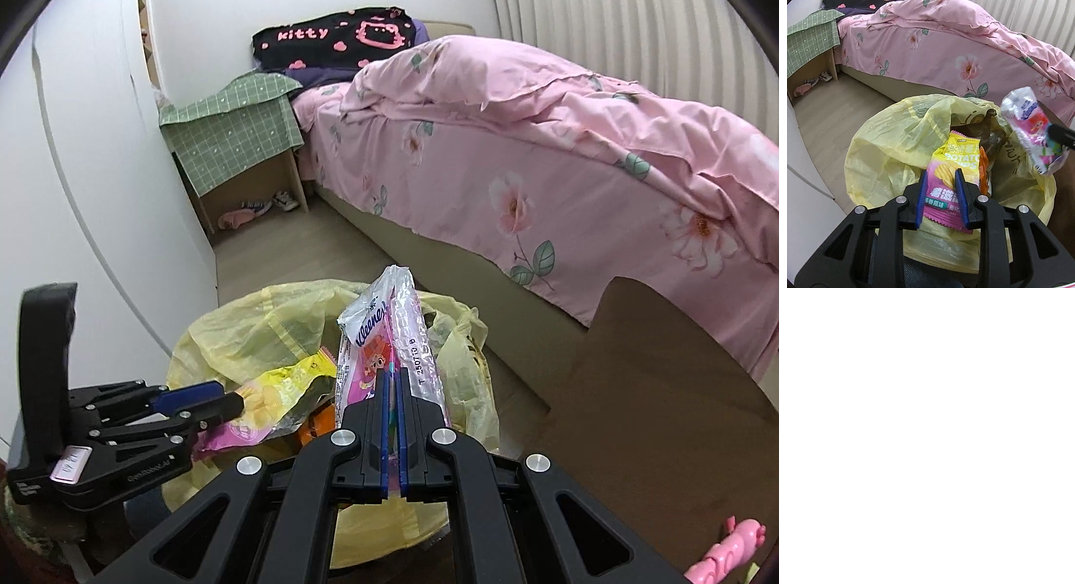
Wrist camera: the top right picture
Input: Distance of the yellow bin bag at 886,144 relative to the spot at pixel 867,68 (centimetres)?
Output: 97.6 centimetres
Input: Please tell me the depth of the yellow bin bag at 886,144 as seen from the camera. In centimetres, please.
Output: 12.8 centimetres
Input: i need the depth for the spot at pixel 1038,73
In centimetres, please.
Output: 30.8 centimetres
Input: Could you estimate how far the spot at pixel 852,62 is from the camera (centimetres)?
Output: 86.5 centimetres
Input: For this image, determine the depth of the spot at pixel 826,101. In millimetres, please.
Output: 880 millimetres
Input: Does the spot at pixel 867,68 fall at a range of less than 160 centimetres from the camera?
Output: yes
